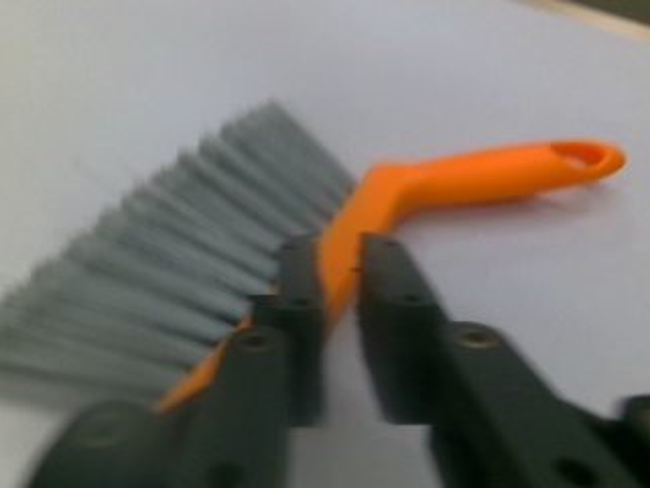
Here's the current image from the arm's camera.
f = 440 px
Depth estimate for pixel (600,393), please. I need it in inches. 5.3
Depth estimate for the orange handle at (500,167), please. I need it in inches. 6.8
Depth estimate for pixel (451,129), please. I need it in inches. 8.3
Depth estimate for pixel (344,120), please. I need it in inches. 8.0
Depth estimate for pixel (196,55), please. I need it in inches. 8.7
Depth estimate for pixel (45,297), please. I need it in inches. 4.2
